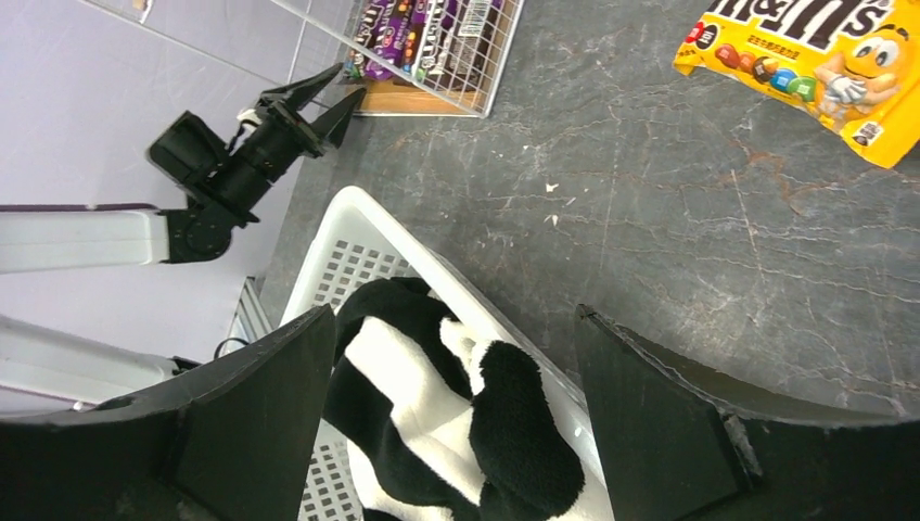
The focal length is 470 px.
Prompt: Which half, bottom or top, does the yellow candy bag at pixel [822, 53] occupy after the frame is given a three-quarter turn anticlockwise?
Response: bottom

Prompt: Placing a thin print of this photo face up on a lightbox and looking down, which side would the yellow candy bag at pixel [822, 53] appear on: right or left?
Response: right

